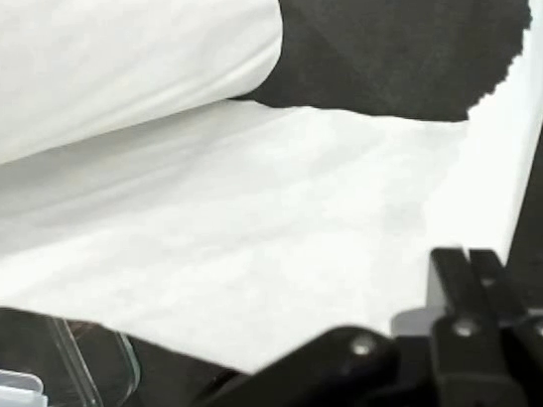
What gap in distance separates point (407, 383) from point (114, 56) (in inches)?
6.25

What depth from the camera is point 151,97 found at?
0.27m

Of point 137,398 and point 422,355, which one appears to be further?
point 137,398

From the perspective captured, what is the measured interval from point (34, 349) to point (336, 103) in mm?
269

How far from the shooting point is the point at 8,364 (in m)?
0.50

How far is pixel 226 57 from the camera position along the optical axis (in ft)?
1.01

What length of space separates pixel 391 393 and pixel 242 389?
0.083 feet

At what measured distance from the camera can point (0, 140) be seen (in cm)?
20.9

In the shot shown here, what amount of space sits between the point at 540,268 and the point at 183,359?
224 mm

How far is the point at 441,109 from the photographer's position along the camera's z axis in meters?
0.34

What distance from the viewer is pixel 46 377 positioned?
44.7 centimetres

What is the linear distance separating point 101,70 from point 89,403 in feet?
0.80

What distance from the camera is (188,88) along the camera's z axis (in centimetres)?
29.0

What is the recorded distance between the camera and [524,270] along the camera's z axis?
0.34 metres

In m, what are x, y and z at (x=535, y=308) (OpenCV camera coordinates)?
(0.127, 0.050, 0.339)

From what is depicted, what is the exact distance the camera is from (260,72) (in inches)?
13.71

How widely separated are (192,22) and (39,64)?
0.08 meters

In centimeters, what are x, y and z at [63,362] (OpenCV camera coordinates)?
(-12.0, 9.3, 43.2)

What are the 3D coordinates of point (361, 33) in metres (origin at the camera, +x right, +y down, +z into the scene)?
(0.043, -0.080, 0.343)
